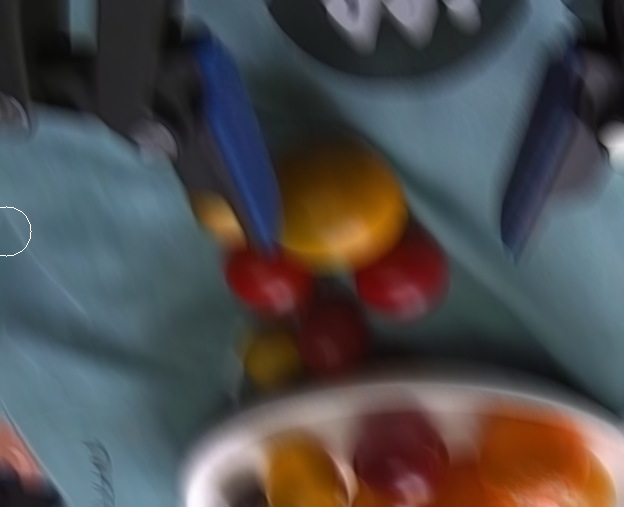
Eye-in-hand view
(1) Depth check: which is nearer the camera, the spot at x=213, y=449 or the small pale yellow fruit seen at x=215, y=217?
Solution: The small pale yellow fruit seen at x=215, y=217.
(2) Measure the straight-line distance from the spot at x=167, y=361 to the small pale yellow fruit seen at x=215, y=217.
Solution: 9.7 centimeters.
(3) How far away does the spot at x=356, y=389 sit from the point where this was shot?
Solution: 17.2 centimeters.
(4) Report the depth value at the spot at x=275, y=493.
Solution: 21.9 centimeters.
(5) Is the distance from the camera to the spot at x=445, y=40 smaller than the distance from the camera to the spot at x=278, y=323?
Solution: Yes.
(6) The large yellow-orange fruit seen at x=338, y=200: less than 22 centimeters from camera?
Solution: Yes.
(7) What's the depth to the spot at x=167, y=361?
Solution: 22.9 centimeters.
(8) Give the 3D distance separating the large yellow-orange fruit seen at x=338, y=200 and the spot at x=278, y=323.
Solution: 7.6 centimeters.
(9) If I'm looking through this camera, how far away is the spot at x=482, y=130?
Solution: 15.3 centimeters.
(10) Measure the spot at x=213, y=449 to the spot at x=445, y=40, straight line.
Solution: 17.7 centimeters.
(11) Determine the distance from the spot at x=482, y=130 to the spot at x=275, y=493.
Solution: 17.6 centimeters.
